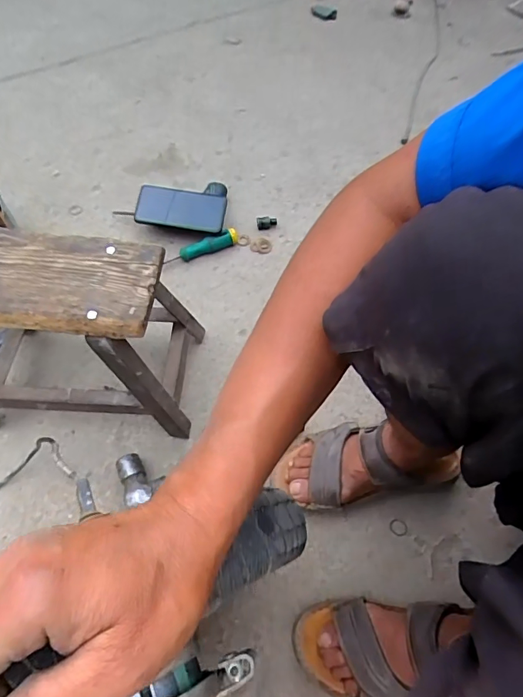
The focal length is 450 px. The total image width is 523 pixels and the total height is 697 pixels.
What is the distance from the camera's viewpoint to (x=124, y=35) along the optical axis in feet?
2.903

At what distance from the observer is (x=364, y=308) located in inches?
8.95

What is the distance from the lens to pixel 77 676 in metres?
0.178

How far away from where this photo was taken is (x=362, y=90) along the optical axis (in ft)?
2.903

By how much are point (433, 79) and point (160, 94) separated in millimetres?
546

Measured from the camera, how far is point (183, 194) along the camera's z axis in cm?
75.4

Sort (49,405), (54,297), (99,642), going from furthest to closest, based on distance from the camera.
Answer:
1. (49,405)
2. (54,297)
3. (99,642)

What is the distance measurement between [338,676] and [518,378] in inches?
18.58

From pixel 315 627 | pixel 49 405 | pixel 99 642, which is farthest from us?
pixel 49 405

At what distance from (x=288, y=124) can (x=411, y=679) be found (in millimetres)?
890

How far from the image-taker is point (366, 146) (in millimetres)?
866

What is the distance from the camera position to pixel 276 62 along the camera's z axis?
2.833 ft

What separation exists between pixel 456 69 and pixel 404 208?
869 mm

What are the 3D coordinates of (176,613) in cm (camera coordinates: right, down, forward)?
(-3.9, 12.0, 20.4)

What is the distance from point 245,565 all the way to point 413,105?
2.997ft

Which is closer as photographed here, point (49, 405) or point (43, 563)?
point (43, 563)

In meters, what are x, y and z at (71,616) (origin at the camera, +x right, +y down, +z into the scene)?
(-0.077, 0.108, 0.182)

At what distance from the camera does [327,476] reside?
22.93 inches

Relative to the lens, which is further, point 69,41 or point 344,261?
point 69,41

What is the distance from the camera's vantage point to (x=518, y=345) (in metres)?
0.177

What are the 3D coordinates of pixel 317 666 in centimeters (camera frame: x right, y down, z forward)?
(6.3, 35.8, 50.7)

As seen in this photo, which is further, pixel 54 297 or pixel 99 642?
pixel 54 297

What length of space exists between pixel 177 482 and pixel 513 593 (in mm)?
167
